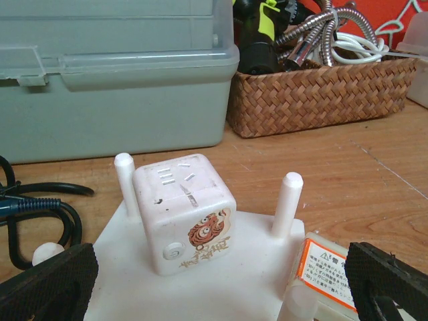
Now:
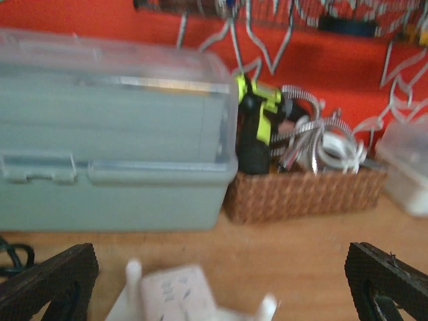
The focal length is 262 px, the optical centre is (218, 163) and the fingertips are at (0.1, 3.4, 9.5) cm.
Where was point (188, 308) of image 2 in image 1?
[192, 188]
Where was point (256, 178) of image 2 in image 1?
[263, 76]
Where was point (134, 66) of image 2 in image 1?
out of view
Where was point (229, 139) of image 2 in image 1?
[225, 25]
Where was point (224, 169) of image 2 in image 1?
[224, 55]
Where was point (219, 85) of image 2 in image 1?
out of view
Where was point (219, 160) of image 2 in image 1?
[217, 47]
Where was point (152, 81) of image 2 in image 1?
out of view
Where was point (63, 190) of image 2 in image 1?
[36, 100]
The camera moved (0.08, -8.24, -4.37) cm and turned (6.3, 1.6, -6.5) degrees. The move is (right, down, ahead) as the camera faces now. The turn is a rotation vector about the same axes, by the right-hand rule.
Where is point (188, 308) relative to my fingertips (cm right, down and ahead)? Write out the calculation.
Same point in image 1: (192, 188)
Lens distortion: small
With the camera's turn undone = (192, 188) rotated by (-6.3, -1.6, 6.5) degrees = (180, 214)
Parallax in y = 214 - 308 = -94 px
Pixels from centre = 214 - 163 = 51 px
Depth = (focal length · move down - pixels from centre · move ahead) / parallax = (262 · (-8.24) - 51 · (-4.37)) / (-94) = (-2158.88 - (-222.87)) / (-94) = -1936.01 / (-94) = 20.6 cm
Right of the camera = (x - centre x) · depth / focal length = (188 - 218) · 20.6 / 262 = -2.4 cm
Down from the camera = (y - centre y) · depth / focal length = (308 - 163) · 20.6 / 262 = 11.4 cm
From the fingertips = (right, down, depth) - fingertips = (-2.4, 11.4, 20.6) - (0.1, 3.4, 9.5) = (-2.5, 8.0, 11.1) cm
If I closed now, would that point be between the fingertips? no
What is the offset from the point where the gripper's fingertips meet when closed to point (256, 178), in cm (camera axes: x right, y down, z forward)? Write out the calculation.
Same point in image 1: (263, 76)
Lens distortion: small
With the camera's turn undone = (263, 76) rotated by (-6.3, -1.6, 6.5) degrees = (262, 112)
Parallax in y = 112 - 178 = -66 px
Pixels from centre = 112 - 163 = -51 px
Depth = (focal length · move down - pixels from centre · move ahead) / parallax = (262 · (-8.24) - (-51) · (-4.37)) / (-66) = (-2158.88 - 222.87) / (-66) = -2381.75 / (-66) = 36.1 cm
Right of the camera = (x - centre x) · depth / focal length = (256 - 218) · 36.1 / 262 = 5.2 cm
Down from the camera = (y - centre y) · depth / focal length = (178 - 163) · 36.1 / 262 = 2.1 cm
From the fingertips = (right, down, depth) - fingertips = (5.2, 2.1, 36.1) - (0.1, 3.4, 9.5) = (5.1, -1.3, 26.6) cm
If I closed now, would that point be between the fingertips? no
